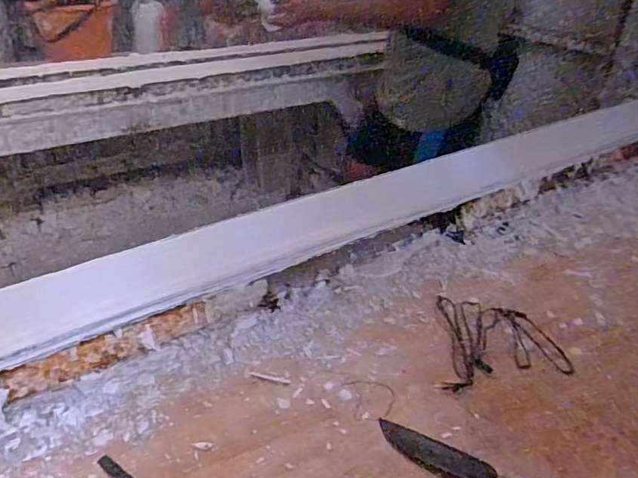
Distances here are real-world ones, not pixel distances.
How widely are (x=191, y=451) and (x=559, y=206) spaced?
2.366ft

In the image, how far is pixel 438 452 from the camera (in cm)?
49.1

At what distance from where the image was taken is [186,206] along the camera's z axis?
8.019ft

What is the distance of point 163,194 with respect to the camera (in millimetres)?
2401

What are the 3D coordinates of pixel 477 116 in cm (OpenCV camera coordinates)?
(40.0, -31.4, 135.8)

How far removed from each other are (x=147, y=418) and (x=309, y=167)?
1945 millimetres

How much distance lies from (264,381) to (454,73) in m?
1.069

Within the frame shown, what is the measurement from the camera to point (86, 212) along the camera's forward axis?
2.190 metres

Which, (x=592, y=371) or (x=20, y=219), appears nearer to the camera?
(x=592, y=371)

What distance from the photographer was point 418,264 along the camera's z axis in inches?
29.12

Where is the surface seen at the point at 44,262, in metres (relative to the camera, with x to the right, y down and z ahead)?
(-1.124, 0.097, 1.996)

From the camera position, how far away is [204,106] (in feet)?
4.672

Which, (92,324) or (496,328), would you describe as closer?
(92,324)

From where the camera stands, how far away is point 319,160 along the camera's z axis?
231.0 cm

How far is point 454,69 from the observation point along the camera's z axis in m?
1.345

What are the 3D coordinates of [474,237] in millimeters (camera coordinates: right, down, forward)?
(231, -4, 807)

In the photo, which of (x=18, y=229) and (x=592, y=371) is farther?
(x=18, y=229)

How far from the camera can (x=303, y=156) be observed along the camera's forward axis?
2.369 meters

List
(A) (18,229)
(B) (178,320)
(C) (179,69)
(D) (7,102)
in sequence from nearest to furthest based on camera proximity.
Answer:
(B) (178,320) → (D) (7,102) → (C) (179,69) → (A) (18,229)

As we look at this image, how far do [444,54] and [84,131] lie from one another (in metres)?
0.952

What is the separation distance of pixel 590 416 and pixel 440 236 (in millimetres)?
320

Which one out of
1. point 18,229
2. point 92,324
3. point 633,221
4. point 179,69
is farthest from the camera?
point 18,229

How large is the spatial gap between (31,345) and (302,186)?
1.998 m
